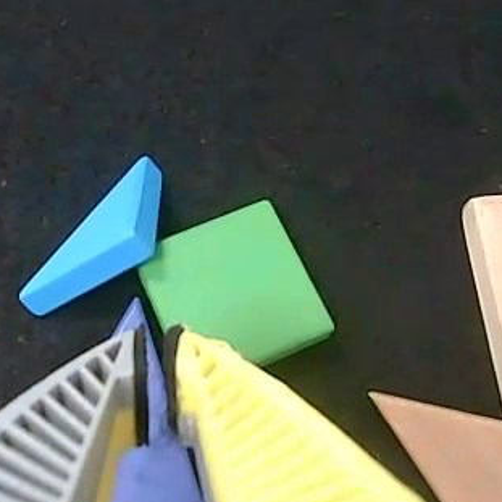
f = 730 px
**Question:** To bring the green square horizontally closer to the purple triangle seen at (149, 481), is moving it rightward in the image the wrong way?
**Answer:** yes

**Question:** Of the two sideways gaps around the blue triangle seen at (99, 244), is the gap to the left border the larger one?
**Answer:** no

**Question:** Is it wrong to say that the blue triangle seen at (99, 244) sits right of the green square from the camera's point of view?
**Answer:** yes

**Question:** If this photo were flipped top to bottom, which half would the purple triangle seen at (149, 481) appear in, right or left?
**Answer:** left

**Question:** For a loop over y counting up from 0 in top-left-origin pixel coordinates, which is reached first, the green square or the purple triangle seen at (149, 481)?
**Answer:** the green square

